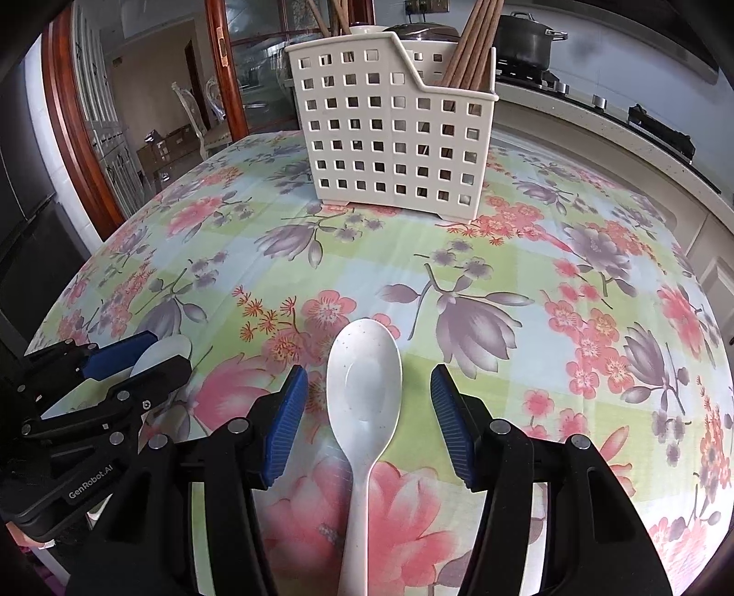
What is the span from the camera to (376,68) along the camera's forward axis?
0.452ft

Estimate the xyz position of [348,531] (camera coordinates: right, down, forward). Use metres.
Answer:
(-0.008, 0.093, 0.088)

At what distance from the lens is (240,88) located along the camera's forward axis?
95.0 cm

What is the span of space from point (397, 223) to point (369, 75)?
11.8 centimetres

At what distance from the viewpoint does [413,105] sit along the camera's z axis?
15.2cm

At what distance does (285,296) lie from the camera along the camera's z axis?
176 millimetres

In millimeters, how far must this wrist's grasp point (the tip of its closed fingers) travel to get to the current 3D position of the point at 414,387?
22

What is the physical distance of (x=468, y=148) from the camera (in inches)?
6.45

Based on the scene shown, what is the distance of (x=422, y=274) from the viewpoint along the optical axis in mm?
180

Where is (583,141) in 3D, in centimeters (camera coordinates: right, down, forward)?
(43.5, -32.7, 37.7)

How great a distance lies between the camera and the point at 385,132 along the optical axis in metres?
0.175

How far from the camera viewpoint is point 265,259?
0.663 feet

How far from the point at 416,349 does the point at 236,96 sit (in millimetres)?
1388

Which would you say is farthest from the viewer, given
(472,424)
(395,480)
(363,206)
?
(363,206)

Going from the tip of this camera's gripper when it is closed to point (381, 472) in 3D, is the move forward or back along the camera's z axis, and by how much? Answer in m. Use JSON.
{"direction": "back", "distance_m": 0.023}

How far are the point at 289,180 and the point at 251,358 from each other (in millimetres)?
227

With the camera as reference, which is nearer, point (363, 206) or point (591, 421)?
point (591, 421)

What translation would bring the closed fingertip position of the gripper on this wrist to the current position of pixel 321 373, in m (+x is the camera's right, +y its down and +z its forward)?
(-0.025, -0.001, 0.011)

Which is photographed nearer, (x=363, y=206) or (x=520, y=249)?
(x=520, y=249)

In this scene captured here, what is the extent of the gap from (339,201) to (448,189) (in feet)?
0.323

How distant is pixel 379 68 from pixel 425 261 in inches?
5.45

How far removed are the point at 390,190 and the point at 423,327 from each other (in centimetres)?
11.9

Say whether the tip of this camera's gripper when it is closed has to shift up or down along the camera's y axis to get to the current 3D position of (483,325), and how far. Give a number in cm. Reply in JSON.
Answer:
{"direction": "up", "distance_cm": 2.4}

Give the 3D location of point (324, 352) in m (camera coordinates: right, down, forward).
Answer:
(-0.023, 0.026, 0.148)

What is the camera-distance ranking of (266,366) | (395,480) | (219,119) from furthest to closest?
(219,119) > (266,366) > (395,480)

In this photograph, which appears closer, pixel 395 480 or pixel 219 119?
pixel 395 480

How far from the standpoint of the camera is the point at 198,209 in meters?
0.279
